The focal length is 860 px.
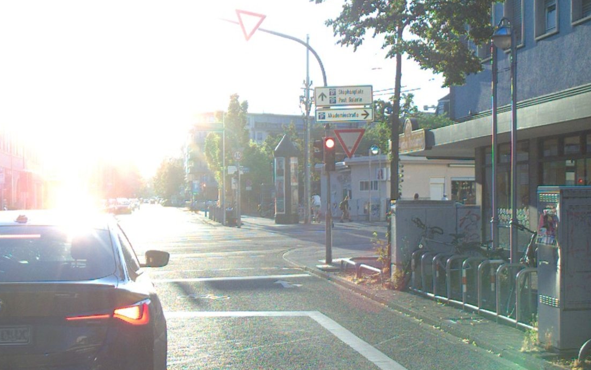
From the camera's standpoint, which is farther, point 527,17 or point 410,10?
point 527,17

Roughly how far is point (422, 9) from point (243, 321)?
7.31m

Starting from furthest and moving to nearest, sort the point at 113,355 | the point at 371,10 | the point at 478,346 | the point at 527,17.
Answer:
1. the point at 527,17
2. the point at 371,10
3. the point at 478,346
4. the point at 113,355

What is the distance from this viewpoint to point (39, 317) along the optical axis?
4539 millimetres

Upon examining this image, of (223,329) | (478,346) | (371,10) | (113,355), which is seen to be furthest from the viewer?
(371,10)

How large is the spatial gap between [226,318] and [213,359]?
3.23 metres

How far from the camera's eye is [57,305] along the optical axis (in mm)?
4520

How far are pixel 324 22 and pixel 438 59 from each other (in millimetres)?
2229

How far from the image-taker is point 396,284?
1515cm

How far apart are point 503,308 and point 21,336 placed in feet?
24.7

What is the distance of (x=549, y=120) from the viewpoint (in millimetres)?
16000

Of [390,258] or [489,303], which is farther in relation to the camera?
[390,258]

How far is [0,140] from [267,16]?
143 ft

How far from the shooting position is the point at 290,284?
54.7ft

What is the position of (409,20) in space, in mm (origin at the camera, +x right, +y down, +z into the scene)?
(2197, -3024, 16674)

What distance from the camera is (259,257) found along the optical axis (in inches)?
957

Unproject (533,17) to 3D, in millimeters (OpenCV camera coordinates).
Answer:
(5691, -3807, 20686)

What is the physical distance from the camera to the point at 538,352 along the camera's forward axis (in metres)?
8.68

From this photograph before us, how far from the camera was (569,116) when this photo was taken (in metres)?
15.4

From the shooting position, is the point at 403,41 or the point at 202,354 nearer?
the point at 202,354

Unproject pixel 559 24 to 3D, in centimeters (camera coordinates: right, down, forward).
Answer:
(589, -340, 1929)

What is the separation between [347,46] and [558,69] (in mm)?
5895

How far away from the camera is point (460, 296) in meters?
13.6
